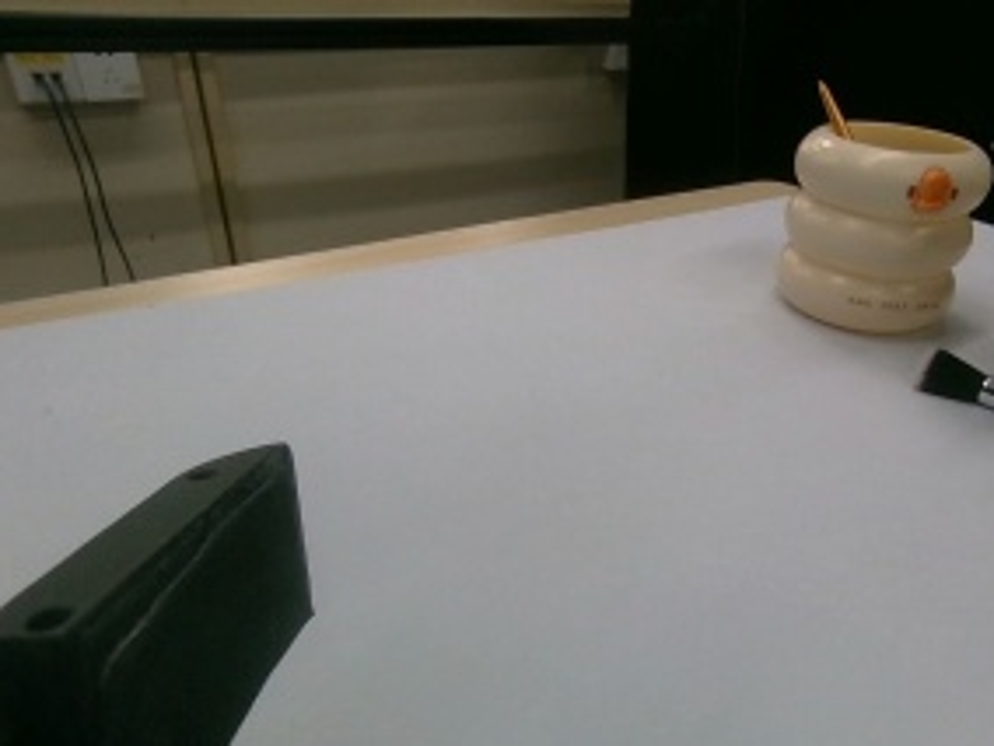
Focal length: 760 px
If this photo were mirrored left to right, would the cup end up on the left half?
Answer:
Yes
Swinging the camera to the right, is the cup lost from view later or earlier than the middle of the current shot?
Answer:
Later
